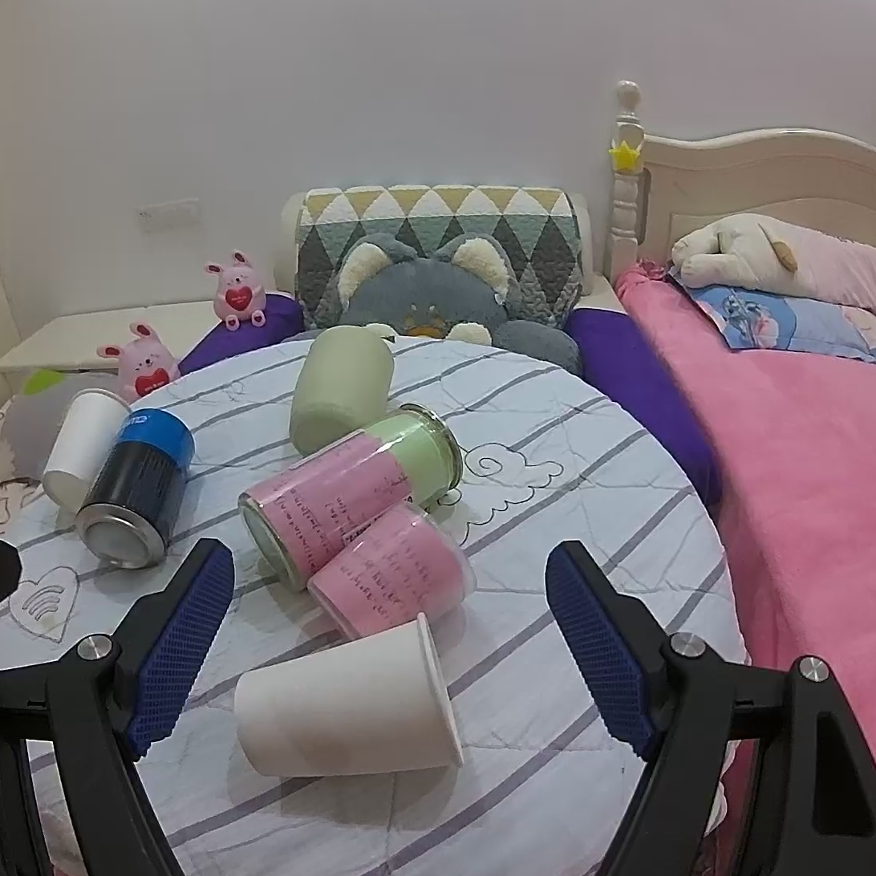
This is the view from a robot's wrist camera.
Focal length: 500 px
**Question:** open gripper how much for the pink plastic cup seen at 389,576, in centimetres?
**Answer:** 6.9 centimetres

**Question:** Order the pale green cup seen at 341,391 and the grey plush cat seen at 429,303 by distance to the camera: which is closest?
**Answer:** the pale green cup

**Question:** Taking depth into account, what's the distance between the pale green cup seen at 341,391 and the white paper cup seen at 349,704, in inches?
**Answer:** 9.4 inches

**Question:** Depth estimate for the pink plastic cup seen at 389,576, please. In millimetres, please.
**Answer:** 232 millimetres

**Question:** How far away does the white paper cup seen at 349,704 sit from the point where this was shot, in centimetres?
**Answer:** 16.9 centimetres

